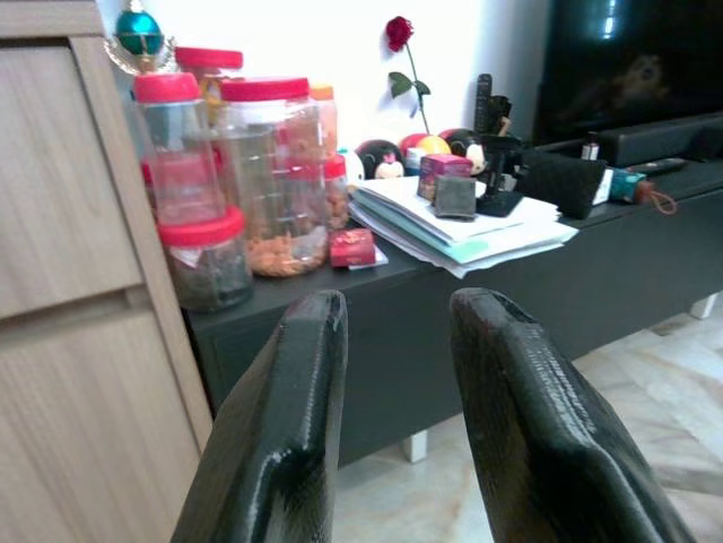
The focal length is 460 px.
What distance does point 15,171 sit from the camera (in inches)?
9.93

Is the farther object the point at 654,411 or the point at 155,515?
the point at 654,411

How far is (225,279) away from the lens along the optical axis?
0.55 metres

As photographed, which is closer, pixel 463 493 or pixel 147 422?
pixel 147 422

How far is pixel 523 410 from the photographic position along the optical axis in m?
0.06

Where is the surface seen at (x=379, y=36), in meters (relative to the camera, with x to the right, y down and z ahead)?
(0.029, -0.462, 0.904)

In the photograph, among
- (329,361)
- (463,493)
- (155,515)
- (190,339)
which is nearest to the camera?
(329,361)

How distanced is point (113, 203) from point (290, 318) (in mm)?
255

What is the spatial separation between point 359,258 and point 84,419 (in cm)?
39.0

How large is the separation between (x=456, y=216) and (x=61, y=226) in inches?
20.20

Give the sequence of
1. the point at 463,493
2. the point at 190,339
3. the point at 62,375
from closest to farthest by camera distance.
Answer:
1. the point at 62,375
2. the point at 190,339
3. the point at 463,493

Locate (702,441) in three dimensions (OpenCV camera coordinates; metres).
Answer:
(0.745, 0.379, 1.003)

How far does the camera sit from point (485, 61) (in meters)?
1.03

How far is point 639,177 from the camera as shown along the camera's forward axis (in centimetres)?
83.2

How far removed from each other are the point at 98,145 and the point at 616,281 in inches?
34.82

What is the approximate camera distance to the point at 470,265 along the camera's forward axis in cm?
63.5

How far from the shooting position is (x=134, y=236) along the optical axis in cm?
29.6

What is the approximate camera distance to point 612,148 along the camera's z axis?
1001mm

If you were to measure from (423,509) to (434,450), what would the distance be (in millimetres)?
144

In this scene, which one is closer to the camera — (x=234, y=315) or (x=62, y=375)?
(x=62, y=375)

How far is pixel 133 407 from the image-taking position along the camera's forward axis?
346mm

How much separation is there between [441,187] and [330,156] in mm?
190

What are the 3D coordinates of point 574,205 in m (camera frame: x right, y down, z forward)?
(0.366, -0.113, 0.795)
